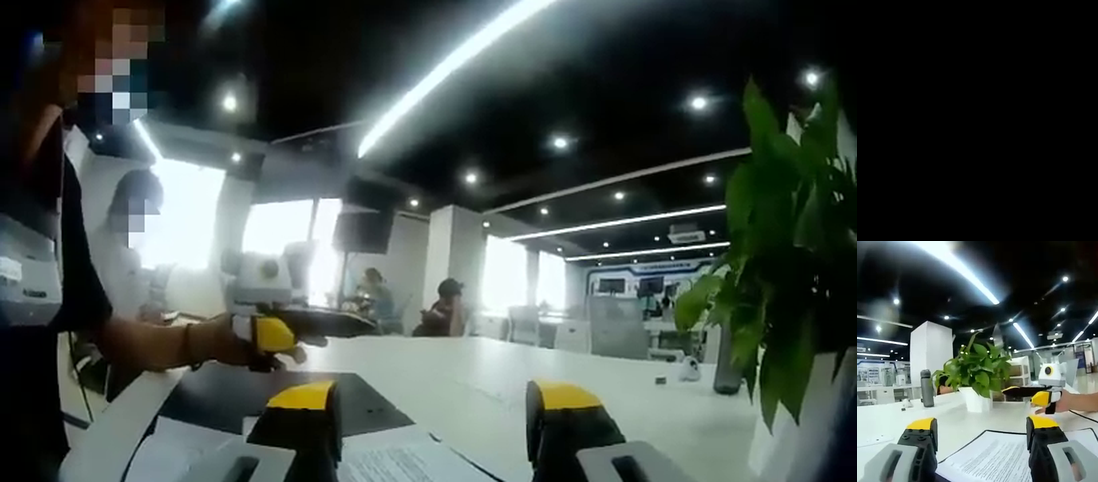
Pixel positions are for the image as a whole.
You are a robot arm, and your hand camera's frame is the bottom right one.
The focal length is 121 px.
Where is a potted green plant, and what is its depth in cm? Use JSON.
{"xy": [977, 371], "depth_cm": 47.1}
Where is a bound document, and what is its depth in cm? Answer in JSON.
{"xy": [993, 456], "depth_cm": 19.0}
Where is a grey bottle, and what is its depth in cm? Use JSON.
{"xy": [927, 387], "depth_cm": 66.4}
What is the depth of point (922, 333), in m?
3.229
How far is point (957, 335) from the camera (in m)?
4.563
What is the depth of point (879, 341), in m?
3.735
